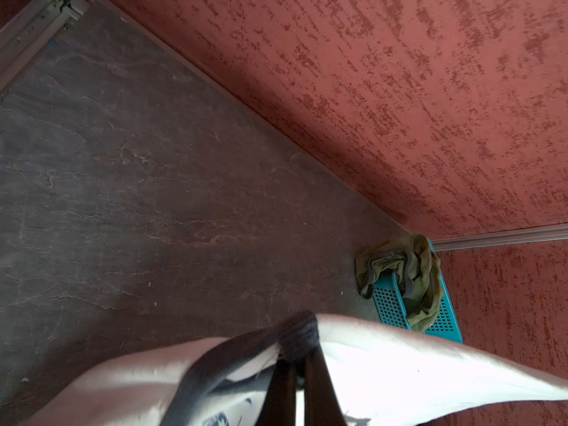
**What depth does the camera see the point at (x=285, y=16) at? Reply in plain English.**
37.8 centimetres, roughly.

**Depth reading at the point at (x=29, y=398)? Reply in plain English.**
Close to 28.9 centimetres.

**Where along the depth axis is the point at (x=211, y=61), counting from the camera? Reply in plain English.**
Estimated at 49.0 centimetres.

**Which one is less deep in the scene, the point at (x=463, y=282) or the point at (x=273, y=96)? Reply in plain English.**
The point at (x=273, y=96) is nearer the lens.

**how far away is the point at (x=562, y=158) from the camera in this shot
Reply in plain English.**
45.5 centimetres.

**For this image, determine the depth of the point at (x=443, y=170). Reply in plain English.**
57.7 centimetres.

